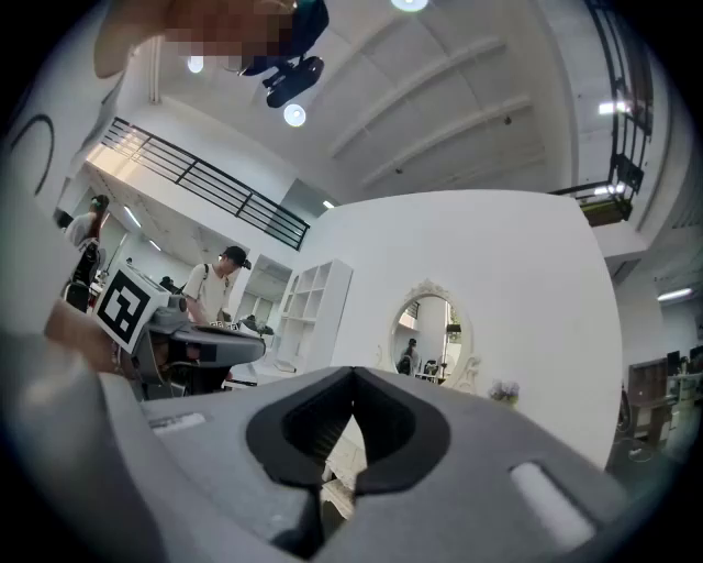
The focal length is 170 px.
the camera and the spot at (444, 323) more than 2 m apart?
no
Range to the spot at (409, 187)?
4.5 m
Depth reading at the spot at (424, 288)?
1.0 m
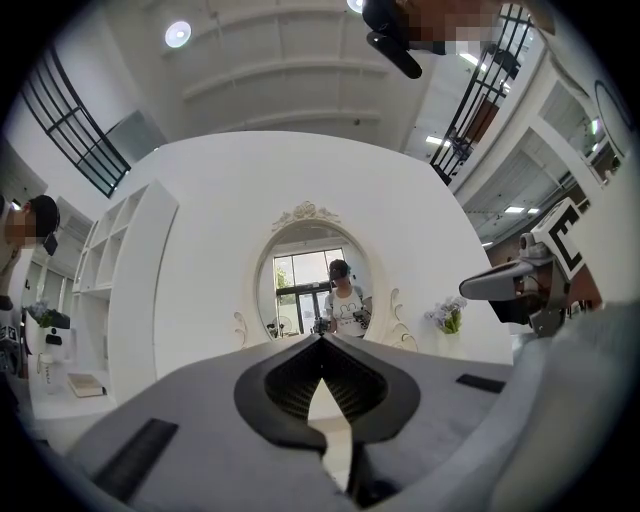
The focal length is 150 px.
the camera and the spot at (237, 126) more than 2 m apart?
yes
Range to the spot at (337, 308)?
0.6 m
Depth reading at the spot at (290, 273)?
0.6 m
